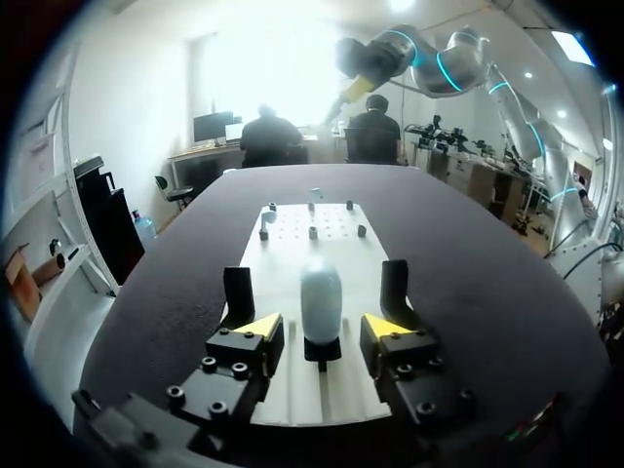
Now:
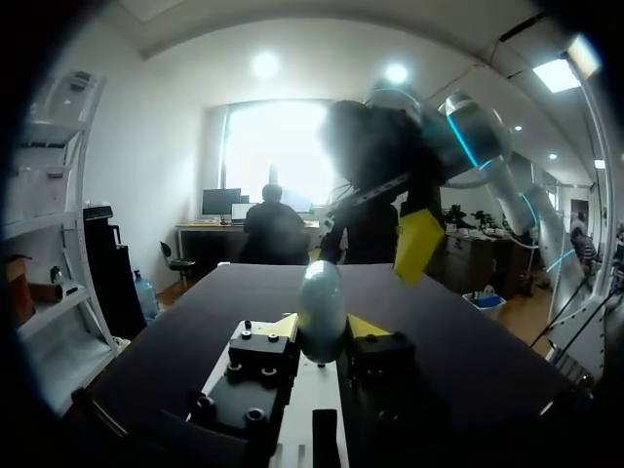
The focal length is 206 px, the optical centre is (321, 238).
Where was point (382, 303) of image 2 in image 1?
[402, 193]
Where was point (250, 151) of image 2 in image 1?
[240, 73]
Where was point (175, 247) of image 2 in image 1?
[170, 178]
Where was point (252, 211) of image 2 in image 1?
[247, 127]
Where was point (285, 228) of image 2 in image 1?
[283, 141]
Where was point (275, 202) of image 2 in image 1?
[271, 116]
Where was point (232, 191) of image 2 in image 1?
[224, 114]
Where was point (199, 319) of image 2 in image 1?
[215, 215]
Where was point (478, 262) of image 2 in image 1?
[478, 187]
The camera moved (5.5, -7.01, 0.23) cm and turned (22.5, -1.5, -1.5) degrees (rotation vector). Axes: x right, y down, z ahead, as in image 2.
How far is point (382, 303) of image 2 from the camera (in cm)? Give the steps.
Same point in image 1: (402, 193)
Lens distortion: small
Corrected for the turn = (402, 193) rotated by (-22.5, 1.5, 1.5) degrees = (408, 277)
Shift in x = 408 - 382 = 26 px
Pixels from centre = 408 - 321 = 87 px
Depth = (focal length × move right - pixels from centre × move ahead) / shift = (206 × 5.5 - 87 × 0.23) / 26 = (1133 - 20.01) / 26 = 1112.99 / 26 = 42.8 cm
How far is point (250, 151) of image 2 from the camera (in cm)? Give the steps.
Same point in image 1: (240, 73)
Lens distortion: too large to triangulate
Estimated depth ≈ 267.5 cm
